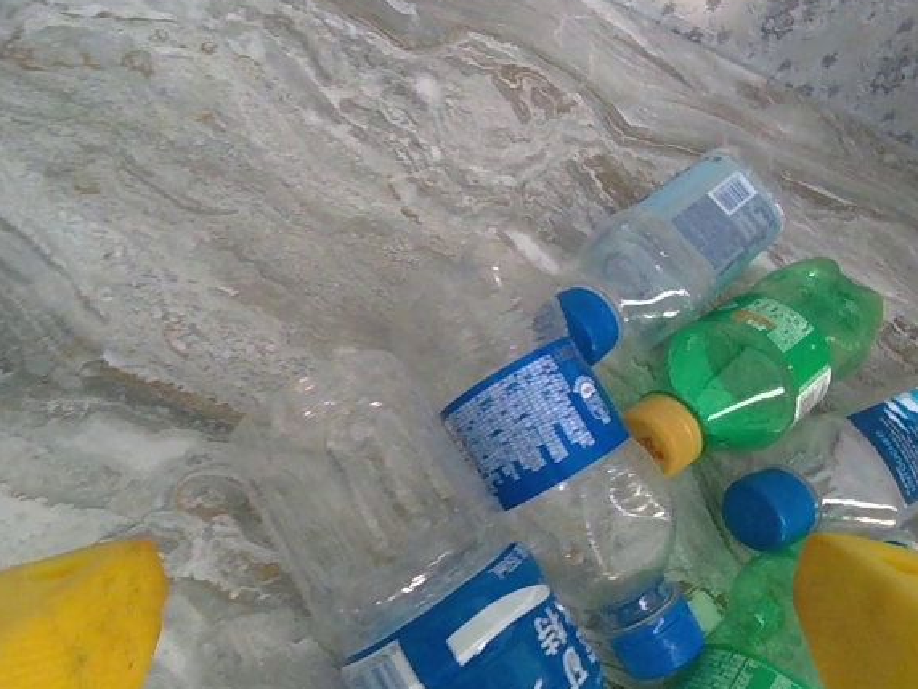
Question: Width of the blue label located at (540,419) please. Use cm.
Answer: 4.9 cm

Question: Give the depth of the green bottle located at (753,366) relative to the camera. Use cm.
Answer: 25.0 cm

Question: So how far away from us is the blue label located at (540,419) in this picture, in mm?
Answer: 205 mm

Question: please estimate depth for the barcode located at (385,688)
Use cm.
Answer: 15.7 cm

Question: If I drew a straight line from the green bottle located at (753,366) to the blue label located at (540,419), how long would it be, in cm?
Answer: 10.3 cm

